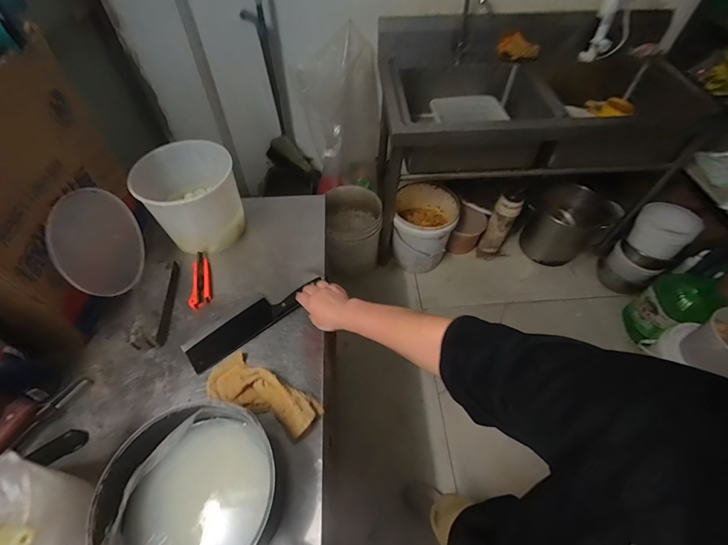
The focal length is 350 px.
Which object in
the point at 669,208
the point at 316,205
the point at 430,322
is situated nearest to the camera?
the point at 430,322

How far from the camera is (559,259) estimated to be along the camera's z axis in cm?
174.7

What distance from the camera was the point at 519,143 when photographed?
1.268 metres

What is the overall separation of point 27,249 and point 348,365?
106.2cm

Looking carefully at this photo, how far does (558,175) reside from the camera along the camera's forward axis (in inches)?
53.49

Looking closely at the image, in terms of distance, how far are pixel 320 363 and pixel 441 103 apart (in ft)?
4.142

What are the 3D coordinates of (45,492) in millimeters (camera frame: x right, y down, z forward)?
(-398, 276, 439)

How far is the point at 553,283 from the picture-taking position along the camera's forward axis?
5.883 feet

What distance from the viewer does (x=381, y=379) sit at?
148.7 centimetres

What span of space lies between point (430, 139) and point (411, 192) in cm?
50.2

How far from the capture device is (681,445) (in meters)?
0.200

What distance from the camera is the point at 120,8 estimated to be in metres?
1.219

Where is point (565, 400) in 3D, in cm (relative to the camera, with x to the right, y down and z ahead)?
(15.5, 9.8, 27.0)

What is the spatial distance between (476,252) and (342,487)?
4.058 ft

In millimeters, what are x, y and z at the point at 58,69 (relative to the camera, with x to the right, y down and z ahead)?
(-535, -355, 614)

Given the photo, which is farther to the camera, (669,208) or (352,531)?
(669,208)

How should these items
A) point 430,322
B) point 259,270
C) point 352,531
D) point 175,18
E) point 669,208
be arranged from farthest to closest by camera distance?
point 669,208 → point 175,18 → point 352,531 → point 259,270 → point 430,322

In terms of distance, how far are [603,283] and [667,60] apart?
92.4 cm

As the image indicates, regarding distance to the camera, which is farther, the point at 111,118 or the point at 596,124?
the point at 111,118

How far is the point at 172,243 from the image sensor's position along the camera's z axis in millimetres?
831

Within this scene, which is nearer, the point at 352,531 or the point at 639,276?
the point at 352,531

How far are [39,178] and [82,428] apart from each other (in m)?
0.435

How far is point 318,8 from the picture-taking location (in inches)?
53.77
